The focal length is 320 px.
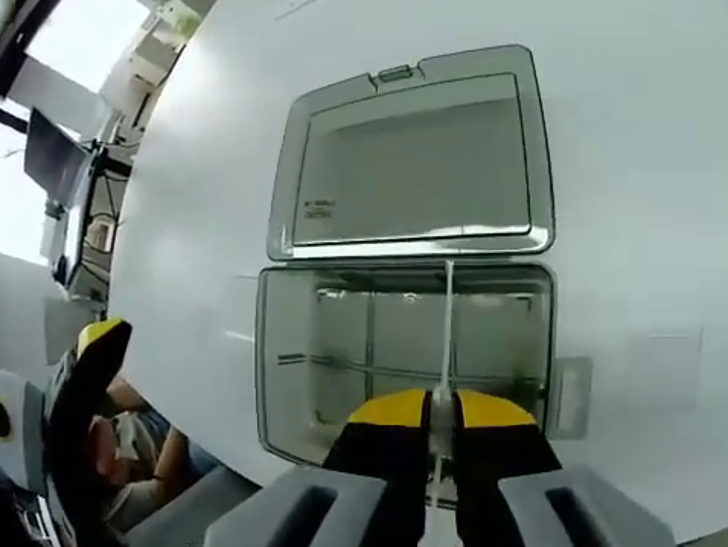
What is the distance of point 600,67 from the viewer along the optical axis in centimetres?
13.8

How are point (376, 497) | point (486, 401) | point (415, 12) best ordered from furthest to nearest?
point (415, 12) > point (486, 401) > point (376, 497)

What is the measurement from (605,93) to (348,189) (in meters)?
0.179

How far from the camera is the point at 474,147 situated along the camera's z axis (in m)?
0.149

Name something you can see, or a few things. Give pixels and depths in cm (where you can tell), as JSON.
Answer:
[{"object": "thin clear plastic divider", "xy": [448, 334]}, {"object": "clear hinged compartment box", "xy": [405, 243]}, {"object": "white table", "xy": [680, 183], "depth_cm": 10.9}]

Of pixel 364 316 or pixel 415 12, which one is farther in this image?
pixel 415 12

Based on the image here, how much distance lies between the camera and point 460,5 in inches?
7.94

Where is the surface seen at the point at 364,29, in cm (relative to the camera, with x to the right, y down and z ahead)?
(-1.2, -24.0, 25.3)

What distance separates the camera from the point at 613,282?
0.427 ft

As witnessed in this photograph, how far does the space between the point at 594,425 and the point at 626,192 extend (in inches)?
5.22

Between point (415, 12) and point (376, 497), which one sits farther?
point (415, 12)

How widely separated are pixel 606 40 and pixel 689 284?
18.3 cm

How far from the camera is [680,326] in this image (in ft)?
0.345

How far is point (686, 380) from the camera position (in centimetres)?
9.8

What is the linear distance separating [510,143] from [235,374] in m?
0.279

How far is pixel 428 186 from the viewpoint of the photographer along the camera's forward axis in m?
0.161

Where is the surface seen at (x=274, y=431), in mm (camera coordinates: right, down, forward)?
(-61, 101, 183)

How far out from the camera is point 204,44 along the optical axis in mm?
521
